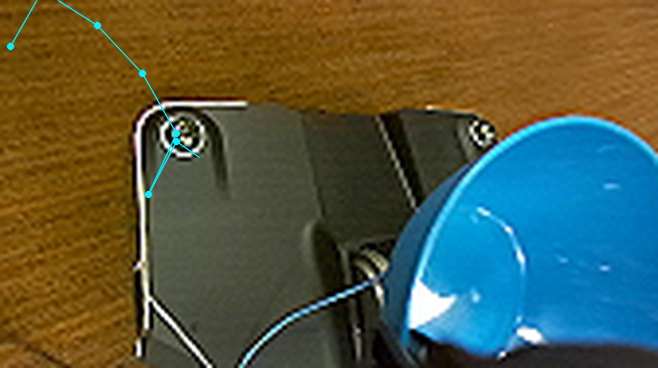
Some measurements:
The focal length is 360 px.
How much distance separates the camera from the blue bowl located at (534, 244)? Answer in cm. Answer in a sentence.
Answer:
The camera sees the blue bowl located at (534, 244) at a depth of 18.9cm.
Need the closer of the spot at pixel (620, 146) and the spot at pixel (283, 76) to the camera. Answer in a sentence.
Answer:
Looking at the spot at pixel (620, 146) and the spot at pixel (283, 76), what sits nearer the lens is the spot at pixel (620, 146).
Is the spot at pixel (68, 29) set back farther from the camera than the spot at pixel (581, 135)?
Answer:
Yes.
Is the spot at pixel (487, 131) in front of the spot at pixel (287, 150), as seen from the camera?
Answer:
No.
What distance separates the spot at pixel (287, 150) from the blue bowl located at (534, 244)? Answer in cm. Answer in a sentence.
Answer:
A string stretched from the spot at pixel (287, 150) to the blue bowl located at (534, 244) would measure 38.3cm.
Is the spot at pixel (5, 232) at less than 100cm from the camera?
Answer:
Yes.
